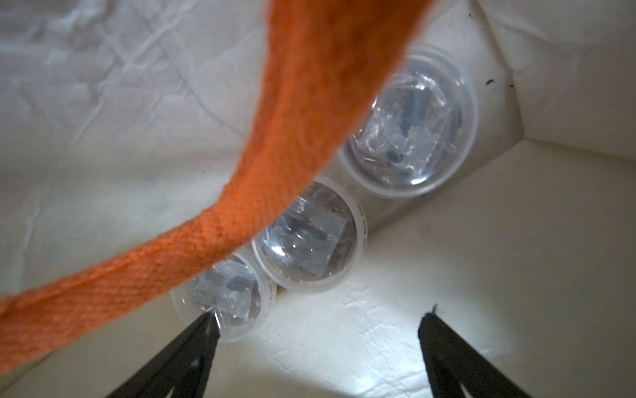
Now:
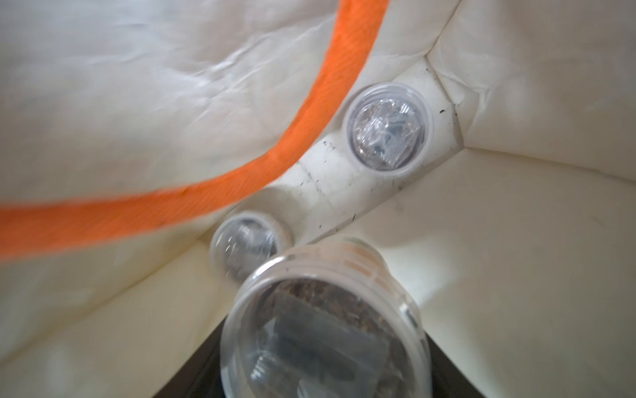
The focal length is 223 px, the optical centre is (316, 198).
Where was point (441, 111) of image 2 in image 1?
[488, 82]
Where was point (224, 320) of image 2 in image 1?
moved
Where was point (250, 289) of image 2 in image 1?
moved
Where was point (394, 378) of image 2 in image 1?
moved
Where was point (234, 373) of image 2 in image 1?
moved
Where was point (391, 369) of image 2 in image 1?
moved
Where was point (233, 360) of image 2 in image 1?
moved
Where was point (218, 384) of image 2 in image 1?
on the gripper
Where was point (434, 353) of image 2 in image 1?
on the gripper
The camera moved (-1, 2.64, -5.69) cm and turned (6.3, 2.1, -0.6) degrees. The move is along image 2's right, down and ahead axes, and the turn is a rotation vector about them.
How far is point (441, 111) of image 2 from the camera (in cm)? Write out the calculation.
Same point in image 1: (488, 82)
Lens distortion: small, but non-square pixels can throw off triangulation
Depth by eye ≈ 21.6 cm
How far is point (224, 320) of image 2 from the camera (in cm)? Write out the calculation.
Same point in image 1: it moved, so can't triangulate
Depth by eye ≈ 8.5 cm
